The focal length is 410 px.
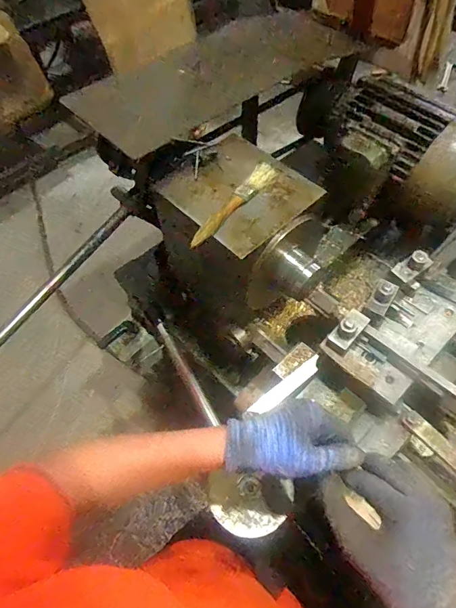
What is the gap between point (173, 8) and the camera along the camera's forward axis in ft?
6.800

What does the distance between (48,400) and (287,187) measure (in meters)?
1.255

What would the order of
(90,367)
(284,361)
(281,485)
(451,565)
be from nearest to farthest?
1. (451,565)
2. (281,485)
3. (284,361)
4. (90,367)

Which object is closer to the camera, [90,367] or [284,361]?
[284,361]

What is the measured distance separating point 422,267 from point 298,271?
0.162 metres

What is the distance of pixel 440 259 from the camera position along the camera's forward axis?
670 millimetres

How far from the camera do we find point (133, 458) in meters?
0.393

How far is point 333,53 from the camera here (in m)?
0.833

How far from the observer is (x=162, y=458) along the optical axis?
39.5 cm

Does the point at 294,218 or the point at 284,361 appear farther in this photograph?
the point at 284,361

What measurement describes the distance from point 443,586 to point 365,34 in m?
0.907

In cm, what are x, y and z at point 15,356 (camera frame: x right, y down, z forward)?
(-77.2, 19.1, 150.2)

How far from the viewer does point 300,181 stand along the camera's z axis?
1.786 feet

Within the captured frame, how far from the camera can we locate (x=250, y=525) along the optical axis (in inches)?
17.65

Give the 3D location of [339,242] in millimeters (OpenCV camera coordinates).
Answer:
(204, -113, 753)

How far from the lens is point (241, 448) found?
367 mm

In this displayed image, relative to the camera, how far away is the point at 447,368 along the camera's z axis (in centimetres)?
56.3

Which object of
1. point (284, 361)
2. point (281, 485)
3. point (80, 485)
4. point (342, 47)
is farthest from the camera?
point (342, 47)

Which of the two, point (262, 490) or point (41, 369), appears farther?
point (41, 369)

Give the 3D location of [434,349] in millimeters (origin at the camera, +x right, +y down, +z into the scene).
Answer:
(261, 57, 520)

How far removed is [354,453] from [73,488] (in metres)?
0.258

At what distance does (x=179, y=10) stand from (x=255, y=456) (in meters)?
2.358

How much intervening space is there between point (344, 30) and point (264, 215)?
0.555 meters
